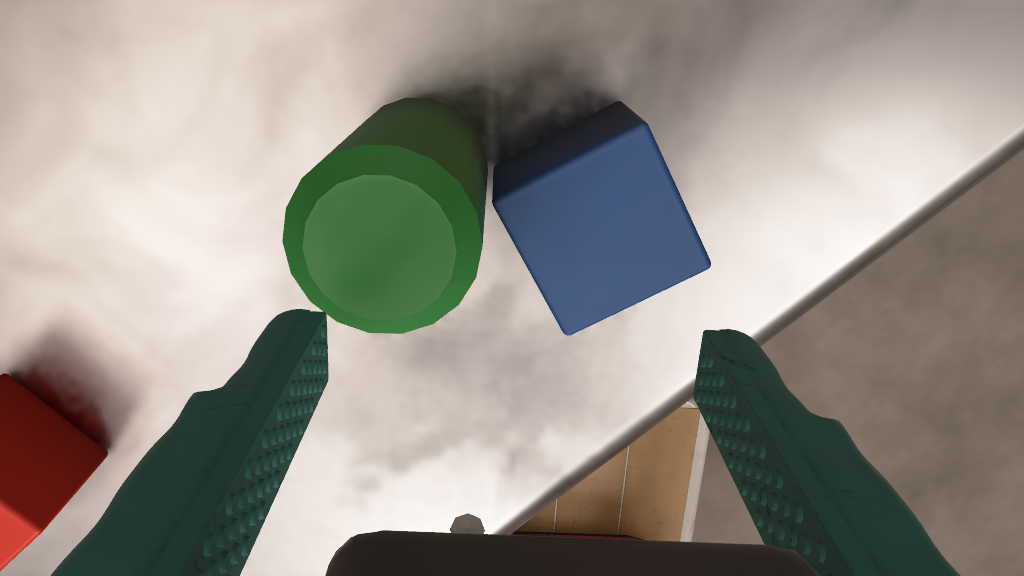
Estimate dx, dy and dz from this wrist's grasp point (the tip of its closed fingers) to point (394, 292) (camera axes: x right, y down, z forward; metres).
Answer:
(-0.029, -0.014, 0.015)

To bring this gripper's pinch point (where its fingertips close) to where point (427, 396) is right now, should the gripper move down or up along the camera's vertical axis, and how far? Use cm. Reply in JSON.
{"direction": "down", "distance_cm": 2.8}

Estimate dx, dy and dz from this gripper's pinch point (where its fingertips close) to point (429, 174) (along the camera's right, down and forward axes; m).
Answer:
(-0.019, -0.041, 0.008)

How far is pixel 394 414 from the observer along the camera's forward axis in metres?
0.303

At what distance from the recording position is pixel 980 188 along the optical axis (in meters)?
1.117

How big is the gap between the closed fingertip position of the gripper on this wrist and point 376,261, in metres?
0.040

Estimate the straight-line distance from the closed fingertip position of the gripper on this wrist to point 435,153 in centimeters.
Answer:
5.3

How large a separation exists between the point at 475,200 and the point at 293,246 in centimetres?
4.5

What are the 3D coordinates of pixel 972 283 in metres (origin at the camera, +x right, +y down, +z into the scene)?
(0.706, -0.007, 1.170)

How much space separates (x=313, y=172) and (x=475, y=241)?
0.041 m

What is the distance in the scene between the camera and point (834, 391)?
1.233m

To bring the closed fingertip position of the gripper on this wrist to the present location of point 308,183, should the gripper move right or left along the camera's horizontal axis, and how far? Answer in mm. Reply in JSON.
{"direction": "left", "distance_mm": 48}

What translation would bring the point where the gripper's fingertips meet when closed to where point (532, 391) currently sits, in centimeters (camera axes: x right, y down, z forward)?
(0.8, 2.6, 13.2)

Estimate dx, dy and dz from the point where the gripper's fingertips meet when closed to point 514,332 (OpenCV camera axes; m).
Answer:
(0.000, 0.002, 0.123)

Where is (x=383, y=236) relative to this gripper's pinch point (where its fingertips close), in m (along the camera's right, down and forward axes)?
(-0.030, -0.027, 0.010)

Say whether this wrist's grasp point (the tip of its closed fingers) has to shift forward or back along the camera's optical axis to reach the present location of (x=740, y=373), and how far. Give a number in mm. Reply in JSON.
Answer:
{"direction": "back", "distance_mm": 22}

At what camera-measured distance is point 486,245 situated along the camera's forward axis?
0.278m

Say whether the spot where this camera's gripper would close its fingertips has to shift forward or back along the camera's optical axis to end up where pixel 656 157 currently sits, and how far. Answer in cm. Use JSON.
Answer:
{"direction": "forward", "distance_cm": 5.0}

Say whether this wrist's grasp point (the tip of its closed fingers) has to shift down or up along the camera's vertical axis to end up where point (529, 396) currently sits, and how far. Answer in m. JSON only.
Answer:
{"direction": "down", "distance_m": 0.028}

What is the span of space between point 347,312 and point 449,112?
91 mm
